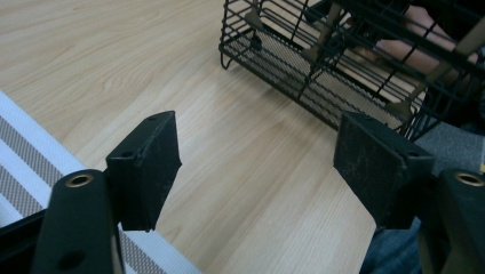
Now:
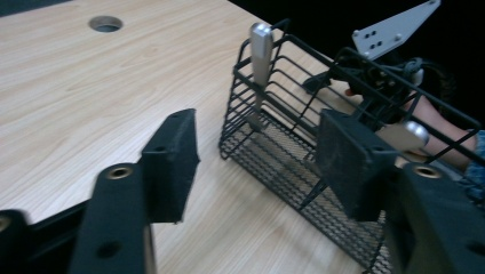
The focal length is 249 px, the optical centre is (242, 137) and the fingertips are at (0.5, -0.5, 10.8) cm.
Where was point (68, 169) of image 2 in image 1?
[76, 67]
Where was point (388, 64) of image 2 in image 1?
out of view
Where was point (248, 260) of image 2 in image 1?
[248, 146]
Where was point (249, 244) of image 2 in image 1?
[249, 134]
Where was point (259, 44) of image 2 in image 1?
out of view
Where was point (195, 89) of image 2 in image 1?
[197, 15]
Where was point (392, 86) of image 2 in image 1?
out of view
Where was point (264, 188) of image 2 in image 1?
[267, 91]
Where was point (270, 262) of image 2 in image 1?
[269, 148]
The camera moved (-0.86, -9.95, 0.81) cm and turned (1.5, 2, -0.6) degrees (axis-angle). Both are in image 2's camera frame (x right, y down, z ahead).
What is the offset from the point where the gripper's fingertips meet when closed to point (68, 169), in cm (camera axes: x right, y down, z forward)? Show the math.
Match in image 1: (76, 67)
Lens distortion: small
Without the rotation = (76, 67) rotated by (-1.5, -2, 0.6) degrees = (65, 71)
Parallax in y = 71 - 169 = -98 px
Pixels from centre = 71 - 137 = -66 px
Depth = (focal length × move down - pixels from centre × move ahead) / parallax = (249 × (-9.95) - (-66) × 0.81) / (-98) = (-2477.55 - (-53.46)) / (-98) = -2424.09 / (-98) = 24.7 cm
Right of the camera ≈ -17.5 cm
Down from the camera ≈ 3.3 cm
From the fingertips = (right, down, depth) - fingertips = (-17.5, 3.3, 24.7) - (0.5, -0.5, 10.8) = (-18.0, 3.8, 13.9) cm
Between the fingers? no
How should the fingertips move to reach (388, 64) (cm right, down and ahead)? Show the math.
Match in image 1: out of view, so can't triangulate
Depth ≈ 26.5 cm
Right of the camera ≈ 15.7 cm
Down from the camera ≈ -7.8 cm
From the fingertips = (right, down, depth) - fingertips = (15.7, -7.8, 26.5) - (0.5, -0.5, 10.8) = (15.2, -7.3, 15.7) cm
Between the fingers? no
